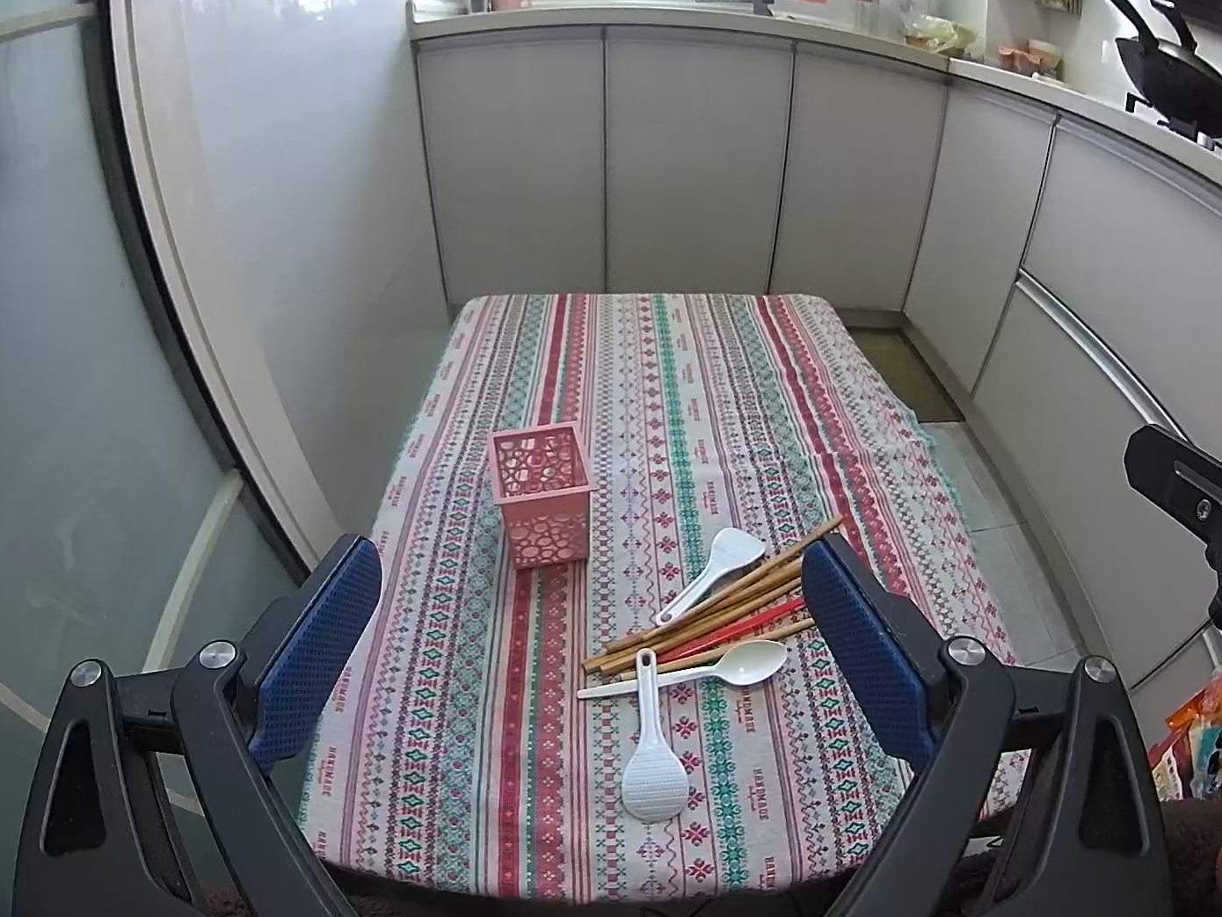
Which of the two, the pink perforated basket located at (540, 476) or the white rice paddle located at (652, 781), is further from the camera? pink perforated basket
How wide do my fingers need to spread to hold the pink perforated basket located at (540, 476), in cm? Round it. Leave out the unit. 7
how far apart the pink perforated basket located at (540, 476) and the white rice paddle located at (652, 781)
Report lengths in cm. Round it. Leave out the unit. 28
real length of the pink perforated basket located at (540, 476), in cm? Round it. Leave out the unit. 12
